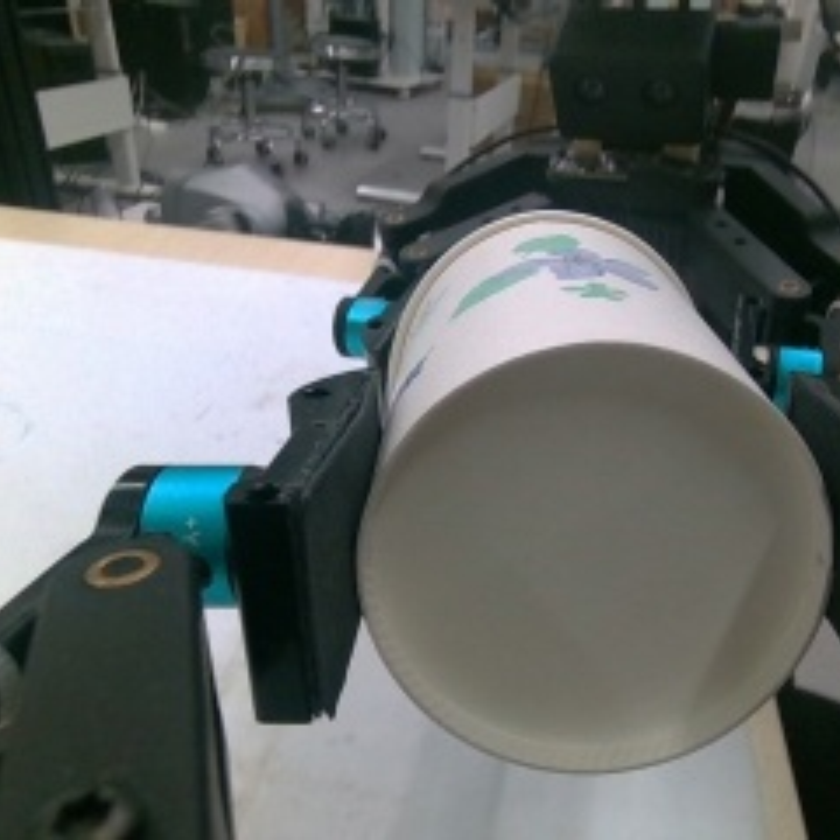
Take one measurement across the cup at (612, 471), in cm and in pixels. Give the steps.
Actual size ≈ 5.1 cm
Edge pixels: (382, 649), (743, 372)
Apparent size = √((743 − 382)² + (649 − 372)²) = 455 px
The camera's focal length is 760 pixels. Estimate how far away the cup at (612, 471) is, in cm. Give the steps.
Distance from the camera = focal length × actual size ÷ apparent size = 760 × 5.1 ÷ 455 = 8.5 cm
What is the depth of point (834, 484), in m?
0.093
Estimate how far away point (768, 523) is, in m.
0.086
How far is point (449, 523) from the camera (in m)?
0.085
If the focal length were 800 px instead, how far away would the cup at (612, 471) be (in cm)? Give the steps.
Distance from the camera = focal length × actual size ÷ apparent size = 800 × 5.1 ÷ 455 = 9.0 cm
